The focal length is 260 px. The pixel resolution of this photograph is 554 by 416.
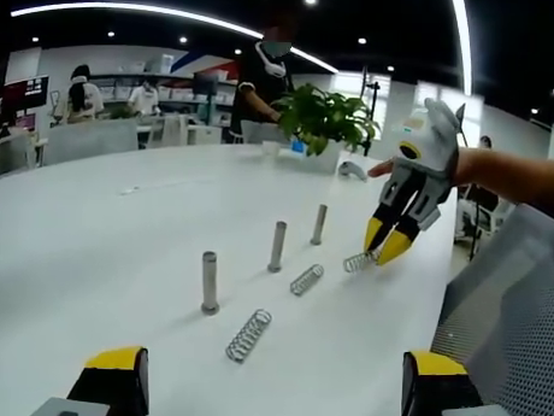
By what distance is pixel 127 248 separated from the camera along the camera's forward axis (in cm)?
28.1

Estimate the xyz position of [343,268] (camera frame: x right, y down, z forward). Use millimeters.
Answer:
(86, 77, 312)

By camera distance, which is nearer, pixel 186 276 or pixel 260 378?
pixel 260 378

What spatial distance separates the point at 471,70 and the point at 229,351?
5172 mm

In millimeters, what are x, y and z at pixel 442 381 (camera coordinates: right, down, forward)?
(60, 61, 61)

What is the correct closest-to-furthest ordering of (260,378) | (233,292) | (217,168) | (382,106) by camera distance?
(260,378) → (233,292) → (217,168) → (382,106)

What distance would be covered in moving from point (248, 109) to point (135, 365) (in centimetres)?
157.3

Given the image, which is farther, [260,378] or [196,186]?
[196,186]

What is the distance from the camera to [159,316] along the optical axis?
0.191 meters

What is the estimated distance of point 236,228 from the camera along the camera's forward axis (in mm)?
381

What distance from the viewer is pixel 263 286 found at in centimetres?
25.6

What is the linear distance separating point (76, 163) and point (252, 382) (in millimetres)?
1012

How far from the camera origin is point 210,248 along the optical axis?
314 mm

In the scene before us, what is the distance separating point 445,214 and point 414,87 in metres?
4.610

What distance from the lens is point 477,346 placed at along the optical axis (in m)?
0.172

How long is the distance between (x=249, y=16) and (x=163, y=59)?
169.1 cm

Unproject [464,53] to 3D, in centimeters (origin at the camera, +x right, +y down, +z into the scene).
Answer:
(297.2, -262.1, 269.4)

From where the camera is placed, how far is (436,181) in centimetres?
25.4

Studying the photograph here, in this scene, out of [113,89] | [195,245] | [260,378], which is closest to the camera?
[260,378]

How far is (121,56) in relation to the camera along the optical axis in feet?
10.613

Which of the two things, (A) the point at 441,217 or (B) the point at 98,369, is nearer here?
(B) the point at 98,369

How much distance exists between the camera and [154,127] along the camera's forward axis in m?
2.557

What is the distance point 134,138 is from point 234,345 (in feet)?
4.309
